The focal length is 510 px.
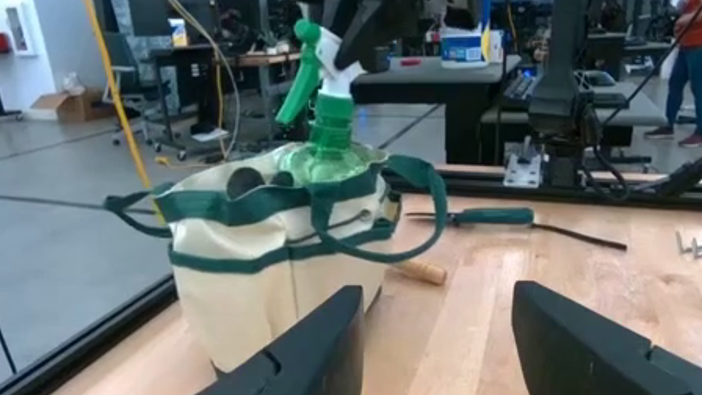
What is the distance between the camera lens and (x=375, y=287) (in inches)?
16.11

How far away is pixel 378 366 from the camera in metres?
0.385

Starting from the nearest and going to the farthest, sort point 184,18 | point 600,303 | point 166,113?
point 600,303 → point 184,18 → point 166,113

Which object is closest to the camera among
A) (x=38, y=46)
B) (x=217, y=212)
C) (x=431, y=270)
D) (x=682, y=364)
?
(x=682, y=364)

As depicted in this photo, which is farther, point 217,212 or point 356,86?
point 356,86

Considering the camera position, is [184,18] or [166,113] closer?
[184,18]

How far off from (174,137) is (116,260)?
89.07 inches

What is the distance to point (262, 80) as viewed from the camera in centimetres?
481.5

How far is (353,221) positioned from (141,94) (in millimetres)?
4584

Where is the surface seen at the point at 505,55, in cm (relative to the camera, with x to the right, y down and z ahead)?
(37.1, -34.0, 120.1)

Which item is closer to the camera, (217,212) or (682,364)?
(682,364)

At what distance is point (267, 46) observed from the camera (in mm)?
4972

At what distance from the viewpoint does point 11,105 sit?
20.321 ft

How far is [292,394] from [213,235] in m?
0.279

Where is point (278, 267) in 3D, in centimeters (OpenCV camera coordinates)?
(-4.6, 4.5, 32.8)

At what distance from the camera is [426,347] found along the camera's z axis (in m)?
0.402

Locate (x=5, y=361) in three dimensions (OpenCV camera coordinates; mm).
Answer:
(-1229, 586, 1871)

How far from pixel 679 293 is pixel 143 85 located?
458.8 cm

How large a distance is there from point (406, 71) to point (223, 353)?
959mm

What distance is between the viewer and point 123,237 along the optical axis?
2.900m

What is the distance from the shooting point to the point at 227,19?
4558mm

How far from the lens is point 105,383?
0.390 m

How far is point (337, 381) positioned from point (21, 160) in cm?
544.2
